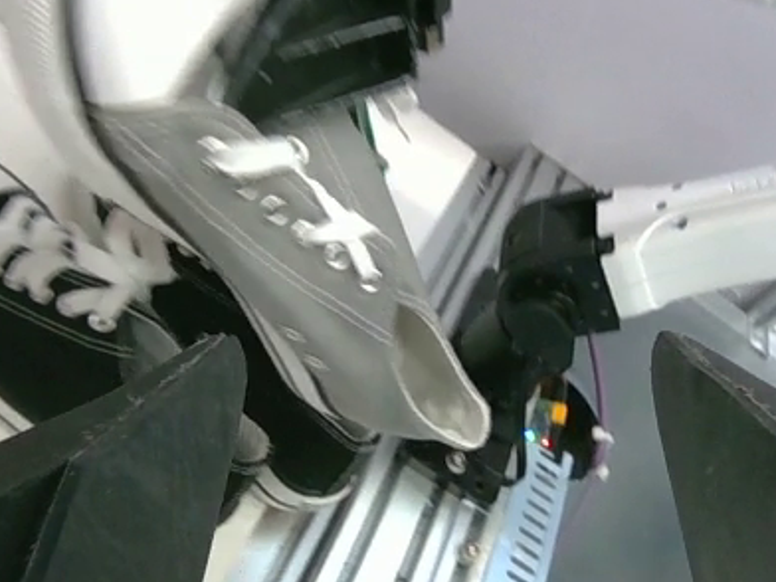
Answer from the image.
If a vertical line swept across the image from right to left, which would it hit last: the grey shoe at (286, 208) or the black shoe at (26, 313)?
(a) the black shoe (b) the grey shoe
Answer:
(a) the black shoe
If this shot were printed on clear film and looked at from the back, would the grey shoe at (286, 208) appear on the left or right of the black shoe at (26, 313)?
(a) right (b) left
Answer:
(b) left
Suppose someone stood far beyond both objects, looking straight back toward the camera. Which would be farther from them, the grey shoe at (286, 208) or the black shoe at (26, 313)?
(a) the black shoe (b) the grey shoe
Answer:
(b) the grey shoe
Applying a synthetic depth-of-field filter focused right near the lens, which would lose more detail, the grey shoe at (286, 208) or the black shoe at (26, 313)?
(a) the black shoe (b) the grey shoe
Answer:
(a) the black shoe
